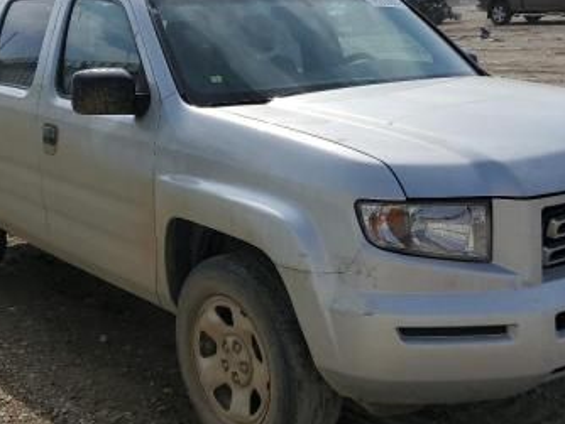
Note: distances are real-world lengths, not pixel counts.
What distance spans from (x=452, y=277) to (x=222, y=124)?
1133 millimetres

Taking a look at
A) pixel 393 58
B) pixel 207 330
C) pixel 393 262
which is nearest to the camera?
pixel 393 262

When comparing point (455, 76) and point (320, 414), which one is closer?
point (320, 414)

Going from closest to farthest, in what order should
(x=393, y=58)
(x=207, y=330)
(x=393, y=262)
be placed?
(x=393, y=262) → (x=207, y=330) → (x=393, y=58)

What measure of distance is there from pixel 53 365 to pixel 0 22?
6.85 feet

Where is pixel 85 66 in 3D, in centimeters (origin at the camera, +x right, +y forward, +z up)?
(-96, 455, 71)

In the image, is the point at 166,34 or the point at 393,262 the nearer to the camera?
the point at 393,262

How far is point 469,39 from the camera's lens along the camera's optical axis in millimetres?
28451

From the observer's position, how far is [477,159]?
301 centimetres

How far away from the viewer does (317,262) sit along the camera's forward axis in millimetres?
3071

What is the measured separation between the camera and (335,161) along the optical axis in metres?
3.07

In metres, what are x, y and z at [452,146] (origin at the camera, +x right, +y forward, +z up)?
(0.57, 3.09, 0.22)

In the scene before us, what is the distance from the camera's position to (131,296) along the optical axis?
19.2 feet

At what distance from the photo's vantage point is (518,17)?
36.2 meters

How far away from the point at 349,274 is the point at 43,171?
228 cm

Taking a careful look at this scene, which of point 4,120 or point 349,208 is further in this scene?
point 4,120

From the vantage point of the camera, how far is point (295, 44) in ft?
13.8

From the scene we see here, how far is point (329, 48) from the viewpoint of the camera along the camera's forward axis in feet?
14.1

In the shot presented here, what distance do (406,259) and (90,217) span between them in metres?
1.93

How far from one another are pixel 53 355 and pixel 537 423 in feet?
8.34

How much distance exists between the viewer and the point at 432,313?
294 centimetres

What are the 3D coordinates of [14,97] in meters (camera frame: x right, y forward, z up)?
(-1.45, 5.02, 0.62)

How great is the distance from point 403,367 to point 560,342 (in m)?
0.52
